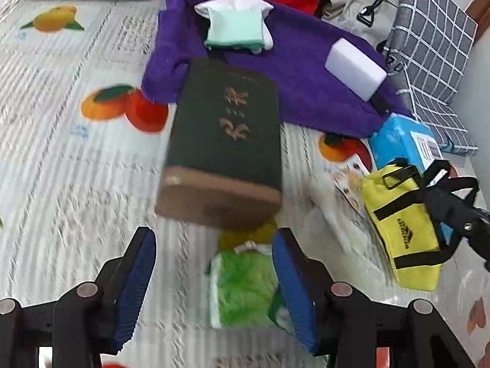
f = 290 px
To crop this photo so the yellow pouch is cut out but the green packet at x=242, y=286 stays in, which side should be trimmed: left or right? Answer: Right
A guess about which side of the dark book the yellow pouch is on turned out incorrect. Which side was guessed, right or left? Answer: Left
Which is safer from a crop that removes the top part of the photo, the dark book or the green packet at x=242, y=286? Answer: The green packet
